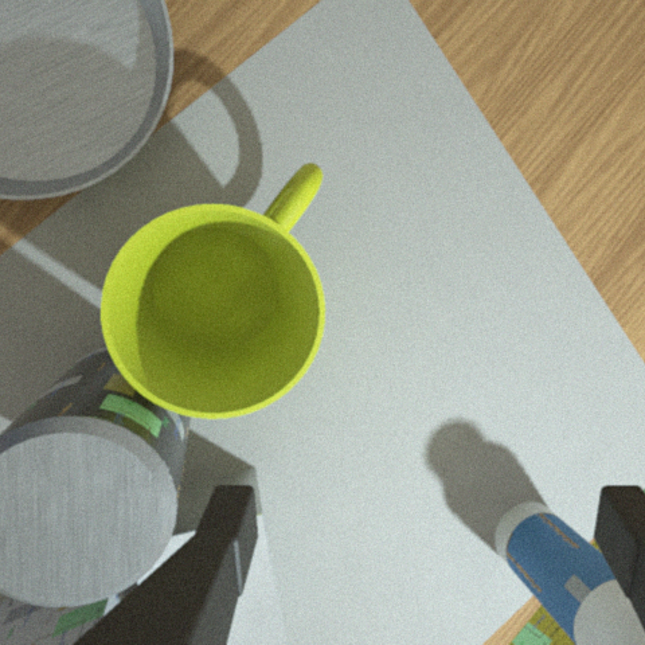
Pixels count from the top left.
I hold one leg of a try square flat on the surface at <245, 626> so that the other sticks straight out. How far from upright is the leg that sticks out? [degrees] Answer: 0°
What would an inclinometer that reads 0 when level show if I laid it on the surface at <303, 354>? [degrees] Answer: 87°
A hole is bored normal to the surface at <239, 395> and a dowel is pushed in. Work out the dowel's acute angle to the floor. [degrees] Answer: 3°
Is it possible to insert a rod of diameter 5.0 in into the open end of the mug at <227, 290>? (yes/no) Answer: no
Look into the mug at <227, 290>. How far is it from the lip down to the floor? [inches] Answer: 3.4 in
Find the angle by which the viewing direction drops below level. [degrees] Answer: 76°
